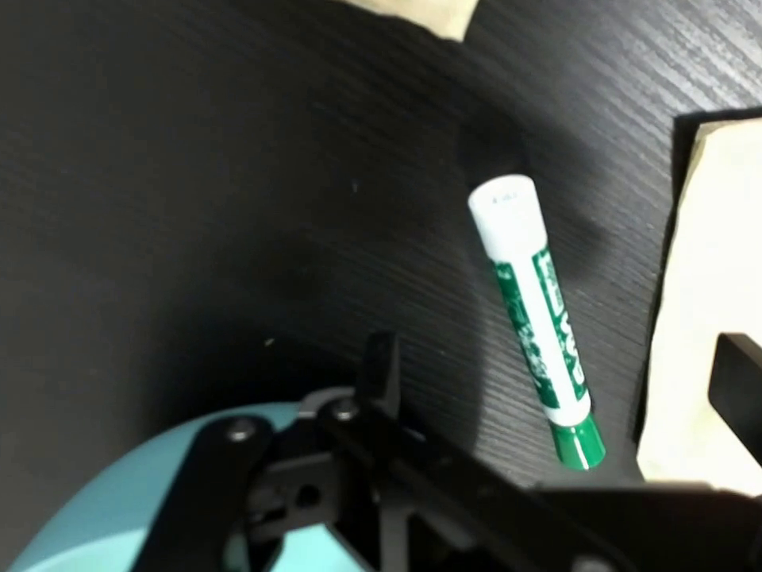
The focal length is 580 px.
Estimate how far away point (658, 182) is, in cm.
17.1
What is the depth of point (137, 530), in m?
0.135
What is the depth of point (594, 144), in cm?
16.3
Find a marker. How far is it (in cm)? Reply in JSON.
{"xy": [504, 205], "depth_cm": 14.9}
